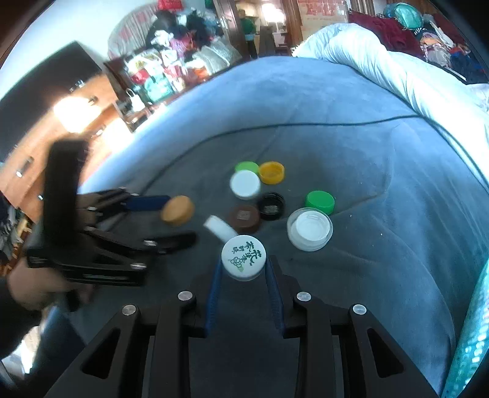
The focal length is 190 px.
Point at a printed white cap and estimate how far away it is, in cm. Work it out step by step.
Location: (243, 258)
Edges: (239, 281), (247, 235)
Apparent size = sqrt((247 - 239)^2 + (281 - 235)^2) = 47 px
Physical size ≈ 3.0 cm
Depth = focal length * physical size / apparent size = 190 * 3.0 / 47 = 12.1 cm
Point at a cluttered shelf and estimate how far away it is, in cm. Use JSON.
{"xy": [159, 73], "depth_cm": 97.2}
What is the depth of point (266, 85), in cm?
46.1
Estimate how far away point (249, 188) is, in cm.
20.3
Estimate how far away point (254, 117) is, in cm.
33.5
